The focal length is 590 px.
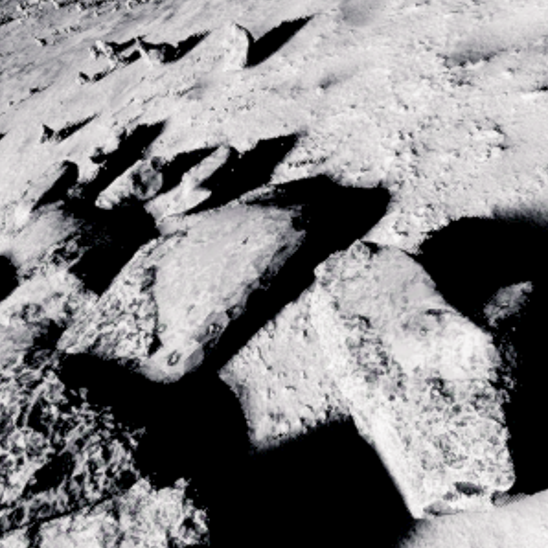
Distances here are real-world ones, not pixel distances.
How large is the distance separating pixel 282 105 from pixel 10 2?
56024 mm

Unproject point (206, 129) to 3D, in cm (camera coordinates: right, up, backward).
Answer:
(-66, 144, -592)

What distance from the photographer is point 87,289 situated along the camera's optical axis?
407cm

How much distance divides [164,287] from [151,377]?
0.56 metres

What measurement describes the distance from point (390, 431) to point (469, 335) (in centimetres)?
43

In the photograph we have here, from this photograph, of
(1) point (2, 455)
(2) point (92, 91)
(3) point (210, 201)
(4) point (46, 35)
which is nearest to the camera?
(1) point (2, 455)

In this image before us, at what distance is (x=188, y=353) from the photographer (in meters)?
3.23

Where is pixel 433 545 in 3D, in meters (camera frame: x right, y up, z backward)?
(0.54, -0.92, -1.96)

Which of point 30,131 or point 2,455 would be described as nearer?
point 2,455

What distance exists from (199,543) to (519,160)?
2419mm

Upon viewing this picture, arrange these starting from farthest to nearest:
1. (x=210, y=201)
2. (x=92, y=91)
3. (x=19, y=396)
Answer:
(x=92, y=91) → (x=210, y=201) → (x=19, y=396)

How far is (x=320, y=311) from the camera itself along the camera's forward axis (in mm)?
2604

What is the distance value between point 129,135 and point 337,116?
3398 mm

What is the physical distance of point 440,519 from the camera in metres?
2.00

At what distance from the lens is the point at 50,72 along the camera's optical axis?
49.2 feet

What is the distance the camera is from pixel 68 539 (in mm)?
2245

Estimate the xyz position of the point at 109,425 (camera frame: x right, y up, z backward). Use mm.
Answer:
(-803, -745, -2938)

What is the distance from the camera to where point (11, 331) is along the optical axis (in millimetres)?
4105

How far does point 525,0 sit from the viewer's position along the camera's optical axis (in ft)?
14.0

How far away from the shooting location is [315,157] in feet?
14.3

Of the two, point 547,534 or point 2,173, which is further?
point 2,173

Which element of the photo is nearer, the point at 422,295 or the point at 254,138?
the point at 422,295

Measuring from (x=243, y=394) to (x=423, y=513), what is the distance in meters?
1.26
